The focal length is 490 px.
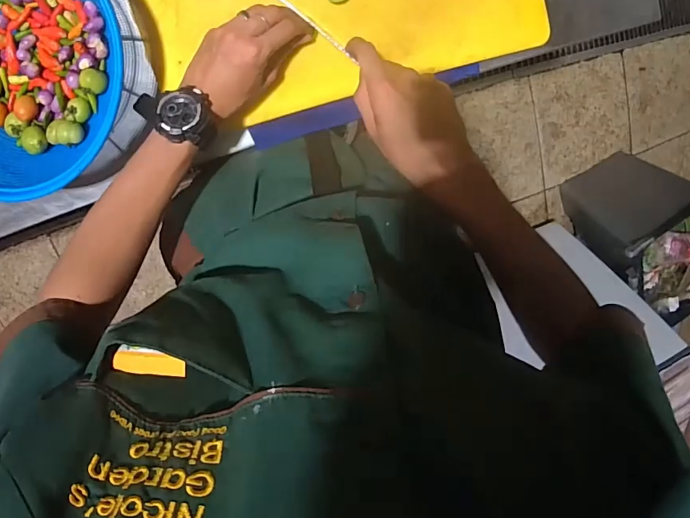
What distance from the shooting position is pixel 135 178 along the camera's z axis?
388 mm

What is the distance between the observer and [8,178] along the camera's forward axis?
430mm

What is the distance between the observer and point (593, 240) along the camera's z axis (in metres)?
1.39

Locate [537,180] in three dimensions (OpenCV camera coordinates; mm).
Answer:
(630, -232, 1499)

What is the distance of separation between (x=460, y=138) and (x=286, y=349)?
234mm

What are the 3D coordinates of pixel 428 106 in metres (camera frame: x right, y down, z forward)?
(0.071, -0.123, 0.386)

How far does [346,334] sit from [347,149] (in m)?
0.26

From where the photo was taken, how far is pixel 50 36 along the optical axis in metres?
0.41

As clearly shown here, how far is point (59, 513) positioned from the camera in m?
0.18

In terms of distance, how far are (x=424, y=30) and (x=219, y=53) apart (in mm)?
224

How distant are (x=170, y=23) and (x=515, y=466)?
0.49m

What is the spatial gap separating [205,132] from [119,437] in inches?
11.05

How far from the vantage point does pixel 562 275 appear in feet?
1.35

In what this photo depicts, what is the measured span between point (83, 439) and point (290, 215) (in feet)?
0.71

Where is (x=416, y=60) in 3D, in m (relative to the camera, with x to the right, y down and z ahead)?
(0.082, -0.209, 0.494)

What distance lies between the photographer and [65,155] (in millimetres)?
450

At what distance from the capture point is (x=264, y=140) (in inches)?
20.42

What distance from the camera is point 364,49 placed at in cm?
39.8
